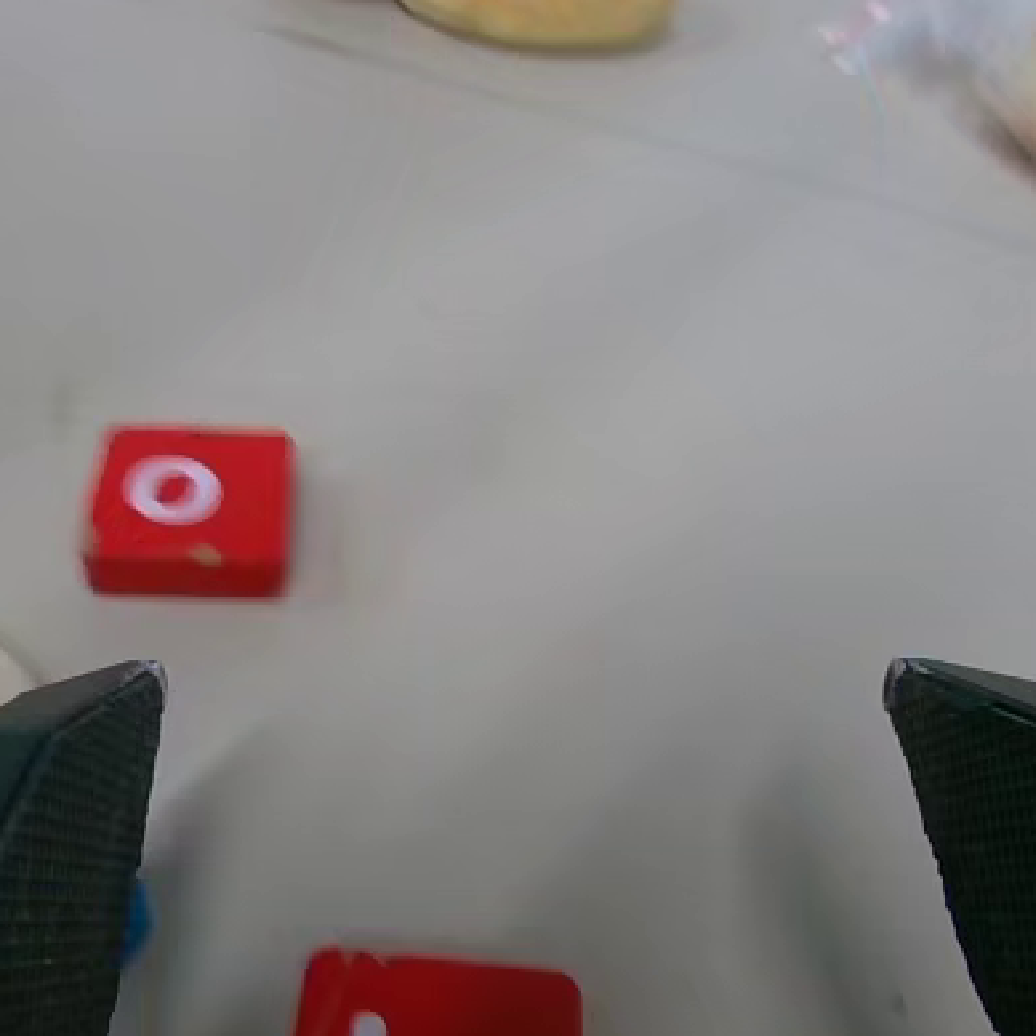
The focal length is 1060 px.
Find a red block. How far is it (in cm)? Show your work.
Pixel: (187, 504)
Edge pixels: (91, 512), (291, 512)
Size in the image = 291 - 91 = 200 px
True size ≈ 2.9 cm
Depth = focal length * true size / size in the image = 1060 * 2.9 / 200 = 15.4 cm
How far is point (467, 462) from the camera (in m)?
0.178
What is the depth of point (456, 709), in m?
0.142
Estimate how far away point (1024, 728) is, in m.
0.081
